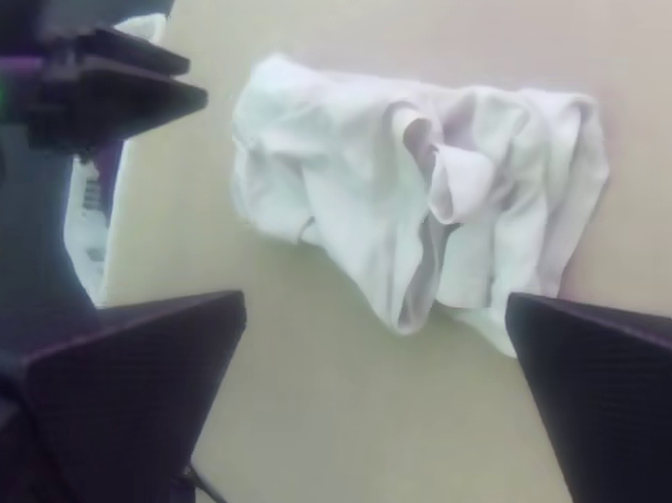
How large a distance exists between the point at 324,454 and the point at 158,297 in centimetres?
34.9

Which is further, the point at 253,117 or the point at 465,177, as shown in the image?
the point at 253,117

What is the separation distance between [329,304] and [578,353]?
32.7cm

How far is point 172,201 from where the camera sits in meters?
0.592

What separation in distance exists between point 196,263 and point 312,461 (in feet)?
0.908

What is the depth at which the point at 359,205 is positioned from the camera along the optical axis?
0.326 m

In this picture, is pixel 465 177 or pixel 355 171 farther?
pixel 355 171

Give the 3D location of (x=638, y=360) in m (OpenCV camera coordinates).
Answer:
(0.046, 0.019, 0.057)

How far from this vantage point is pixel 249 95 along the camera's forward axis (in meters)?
0.387

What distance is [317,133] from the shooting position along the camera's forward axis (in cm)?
33.0

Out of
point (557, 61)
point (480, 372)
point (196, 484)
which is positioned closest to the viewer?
point (557, 61)

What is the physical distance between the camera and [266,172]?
1.268 ft

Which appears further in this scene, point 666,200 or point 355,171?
point 355,171

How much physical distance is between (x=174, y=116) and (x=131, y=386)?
0.647 ft

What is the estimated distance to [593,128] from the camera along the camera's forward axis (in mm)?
243

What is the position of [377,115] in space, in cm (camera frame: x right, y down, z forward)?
(2.8, -9.2, 29.2)

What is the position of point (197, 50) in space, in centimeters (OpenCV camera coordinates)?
(-20.4, -28.0, 57.3)

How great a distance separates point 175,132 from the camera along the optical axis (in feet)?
1.960

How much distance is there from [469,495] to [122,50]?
42.0cm

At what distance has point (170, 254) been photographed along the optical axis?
1.951ft

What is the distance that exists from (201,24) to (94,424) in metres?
0.644

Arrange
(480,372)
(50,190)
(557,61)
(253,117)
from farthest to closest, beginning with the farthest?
1. (50,190)
2. (253,117)
3. (480,372)
4. (557,61)

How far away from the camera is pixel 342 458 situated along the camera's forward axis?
1.279 ft
